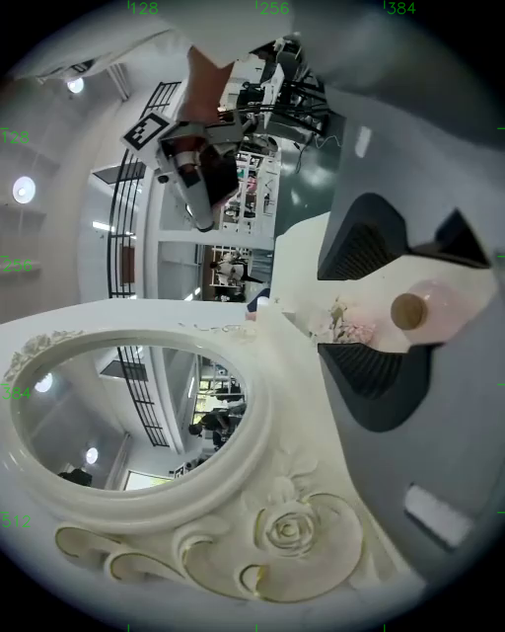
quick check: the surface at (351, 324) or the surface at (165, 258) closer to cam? The surface at (351, 324).
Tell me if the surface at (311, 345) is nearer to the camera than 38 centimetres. Yes.
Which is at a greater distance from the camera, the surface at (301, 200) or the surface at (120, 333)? The surface at (301, 200).
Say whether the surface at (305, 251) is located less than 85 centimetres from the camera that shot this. Yes.
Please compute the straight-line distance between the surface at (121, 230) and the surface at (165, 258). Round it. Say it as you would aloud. One hundred nineteen centimetres.
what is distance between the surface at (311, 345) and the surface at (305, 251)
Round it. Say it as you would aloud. Thirty-four centimetres.
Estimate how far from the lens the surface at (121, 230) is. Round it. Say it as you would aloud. Two hundred thirty-three centimetres.
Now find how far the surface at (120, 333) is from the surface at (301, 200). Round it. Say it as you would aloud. Two hundred fifty-one centimetres.
